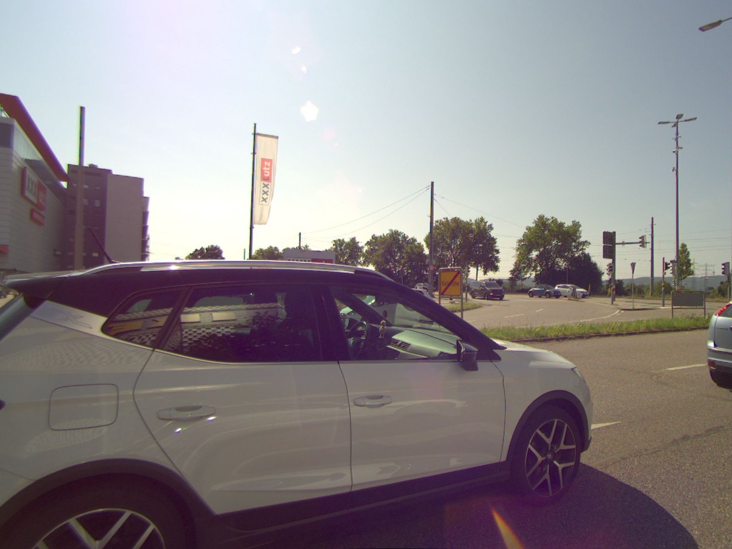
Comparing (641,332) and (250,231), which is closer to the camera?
(641,332)

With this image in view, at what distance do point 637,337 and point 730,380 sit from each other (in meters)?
5.12

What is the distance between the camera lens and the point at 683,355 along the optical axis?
861 cm

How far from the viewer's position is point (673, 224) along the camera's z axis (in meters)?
34.3

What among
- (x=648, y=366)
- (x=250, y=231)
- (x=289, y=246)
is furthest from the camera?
(x=289, y=246)

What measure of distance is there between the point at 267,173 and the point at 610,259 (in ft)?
104

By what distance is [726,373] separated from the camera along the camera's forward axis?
6.34 m

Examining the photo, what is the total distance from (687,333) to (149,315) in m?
14.4

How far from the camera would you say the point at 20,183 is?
75637 mm

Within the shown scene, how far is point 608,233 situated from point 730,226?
24427mm

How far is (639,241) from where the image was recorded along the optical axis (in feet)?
139

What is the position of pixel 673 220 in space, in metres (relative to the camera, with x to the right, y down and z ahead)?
(24.52, -4.12, 34.30)

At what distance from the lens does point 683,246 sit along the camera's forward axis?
65719 mm

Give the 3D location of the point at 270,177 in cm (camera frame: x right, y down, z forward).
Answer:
(-561, -553, 2713)

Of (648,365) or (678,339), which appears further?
(678,339)

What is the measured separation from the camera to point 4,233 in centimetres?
6972

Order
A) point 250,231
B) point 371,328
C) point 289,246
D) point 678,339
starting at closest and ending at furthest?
1. point 371,328
2. point 678,339
3. point 250,231
4. point 289,246

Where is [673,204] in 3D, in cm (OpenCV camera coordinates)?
(2457, -542, 3437)

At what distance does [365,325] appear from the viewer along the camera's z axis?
3234 millimetres

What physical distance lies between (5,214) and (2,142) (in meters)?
9.96

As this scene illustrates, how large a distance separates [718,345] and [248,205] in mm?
24330

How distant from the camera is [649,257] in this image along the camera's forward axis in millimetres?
68223
